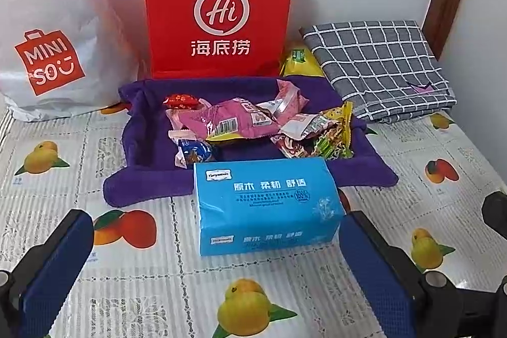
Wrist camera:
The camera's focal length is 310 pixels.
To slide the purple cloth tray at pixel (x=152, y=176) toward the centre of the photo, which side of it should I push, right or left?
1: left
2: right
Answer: 1
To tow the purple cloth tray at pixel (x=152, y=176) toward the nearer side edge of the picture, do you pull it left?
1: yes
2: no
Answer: 1
